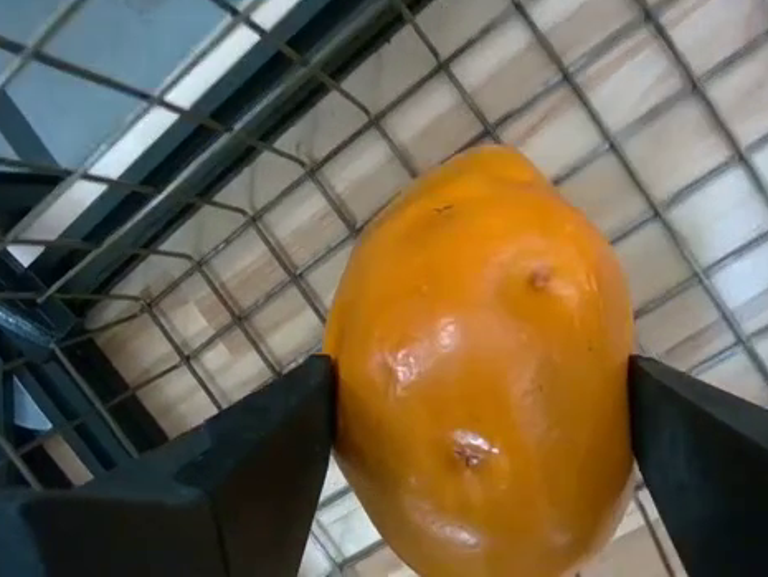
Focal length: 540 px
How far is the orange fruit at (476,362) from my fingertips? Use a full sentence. The gap between the jaw tips and the orange fruit at (476,362) is about 24 mm.
